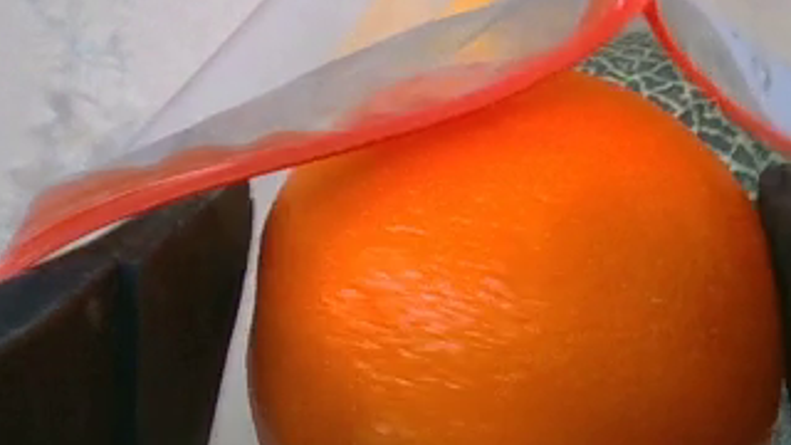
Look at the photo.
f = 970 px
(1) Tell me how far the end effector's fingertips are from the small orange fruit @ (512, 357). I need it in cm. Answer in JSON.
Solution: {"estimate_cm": 4.0}
